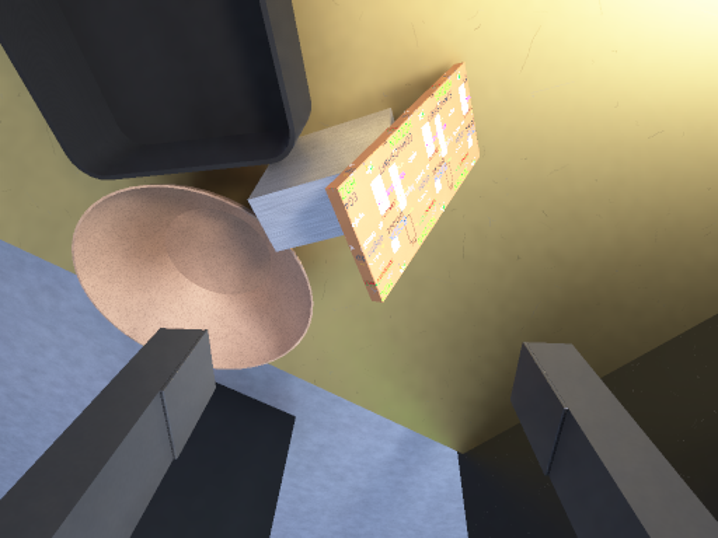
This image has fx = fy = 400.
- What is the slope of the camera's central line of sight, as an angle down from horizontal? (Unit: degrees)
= 52
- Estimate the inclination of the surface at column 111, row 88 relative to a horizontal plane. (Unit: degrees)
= 0
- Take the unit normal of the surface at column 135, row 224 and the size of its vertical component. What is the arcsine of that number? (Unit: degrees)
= 45
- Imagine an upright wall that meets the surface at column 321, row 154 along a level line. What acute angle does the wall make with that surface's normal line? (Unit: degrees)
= 90
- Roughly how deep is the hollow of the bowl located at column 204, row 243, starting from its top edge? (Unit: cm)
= 6.4
